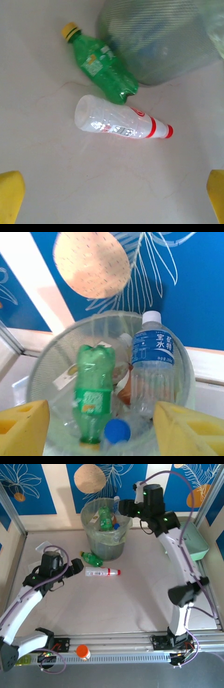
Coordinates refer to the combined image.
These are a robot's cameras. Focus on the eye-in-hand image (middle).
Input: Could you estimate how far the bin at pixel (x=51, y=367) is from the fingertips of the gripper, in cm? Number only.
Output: 27.7
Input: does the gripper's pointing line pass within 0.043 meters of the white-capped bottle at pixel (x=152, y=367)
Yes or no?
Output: No
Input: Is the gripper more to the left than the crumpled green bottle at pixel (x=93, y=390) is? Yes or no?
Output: No
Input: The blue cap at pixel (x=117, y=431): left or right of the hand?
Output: right
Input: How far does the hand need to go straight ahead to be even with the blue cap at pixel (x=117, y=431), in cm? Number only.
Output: 8.3
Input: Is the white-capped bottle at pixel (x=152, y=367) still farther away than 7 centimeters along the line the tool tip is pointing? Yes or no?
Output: Yes
